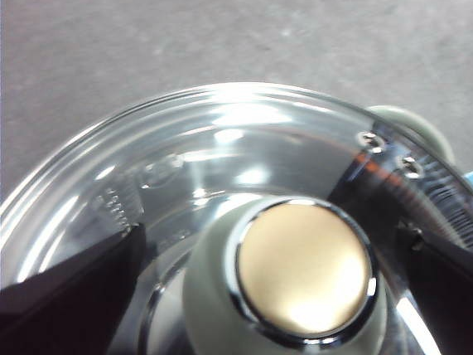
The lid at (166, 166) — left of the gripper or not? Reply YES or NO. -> YES
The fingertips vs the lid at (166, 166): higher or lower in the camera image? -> lower
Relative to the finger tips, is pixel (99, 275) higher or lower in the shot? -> lower
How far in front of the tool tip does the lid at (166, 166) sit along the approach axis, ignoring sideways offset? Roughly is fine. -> approximately 8 cm
